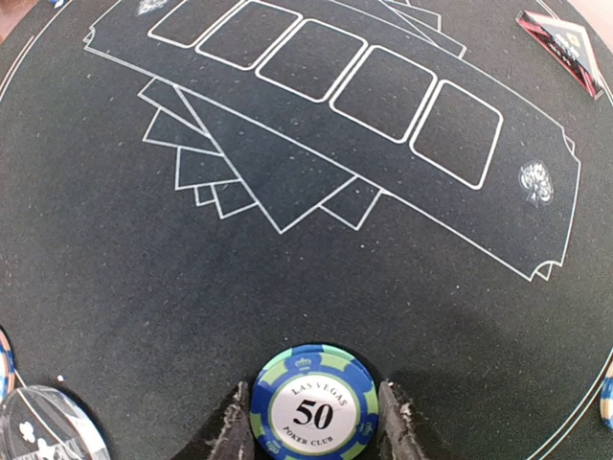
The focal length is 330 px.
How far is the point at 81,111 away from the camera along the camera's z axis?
0.121 meters

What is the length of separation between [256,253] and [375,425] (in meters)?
0.068

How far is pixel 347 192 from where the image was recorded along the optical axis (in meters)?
0.113

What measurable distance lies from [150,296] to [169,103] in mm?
79

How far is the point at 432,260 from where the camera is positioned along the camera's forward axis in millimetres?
108

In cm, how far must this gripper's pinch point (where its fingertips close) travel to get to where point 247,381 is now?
2.3

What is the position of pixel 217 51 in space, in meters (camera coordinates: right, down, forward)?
(-0.043, -0.080, 0.130)

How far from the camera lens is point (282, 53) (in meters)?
0.130

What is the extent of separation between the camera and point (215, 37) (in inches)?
5.21

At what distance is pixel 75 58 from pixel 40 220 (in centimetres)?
9.5

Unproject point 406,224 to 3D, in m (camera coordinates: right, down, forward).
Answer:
(0.033, -0.001, 0.111)

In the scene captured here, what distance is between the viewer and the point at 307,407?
8.7 centimetres

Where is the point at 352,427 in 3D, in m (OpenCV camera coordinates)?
(0.013, 0.061, 0.086)

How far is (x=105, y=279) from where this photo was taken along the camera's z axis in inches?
4.02

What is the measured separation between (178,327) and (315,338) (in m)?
0.046

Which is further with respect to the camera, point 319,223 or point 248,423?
point 319,223

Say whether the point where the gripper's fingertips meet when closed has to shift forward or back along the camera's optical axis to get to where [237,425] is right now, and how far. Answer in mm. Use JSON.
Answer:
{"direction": "back", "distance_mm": 21}

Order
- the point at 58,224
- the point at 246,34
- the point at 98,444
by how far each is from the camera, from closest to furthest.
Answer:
1. the point at 98,444
2. the point at 58,224
3. the point at 246,34

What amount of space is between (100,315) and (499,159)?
169 mm

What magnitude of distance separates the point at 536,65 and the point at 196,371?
220 millimetres

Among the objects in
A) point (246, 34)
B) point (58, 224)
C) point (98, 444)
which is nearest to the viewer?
point (98, 444)

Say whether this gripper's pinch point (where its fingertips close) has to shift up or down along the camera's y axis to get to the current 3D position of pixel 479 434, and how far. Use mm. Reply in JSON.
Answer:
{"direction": "down", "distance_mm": 21}

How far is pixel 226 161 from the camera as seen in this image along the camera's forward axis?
4.53 inches

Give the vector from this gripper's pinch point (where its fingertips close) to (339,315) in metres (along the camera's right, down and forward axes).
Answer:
(0.007, -0.026, 0.010)

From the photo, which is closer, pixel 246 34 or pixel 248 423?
pixel 248 423

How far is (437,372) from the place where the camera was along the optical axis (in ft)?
0.320
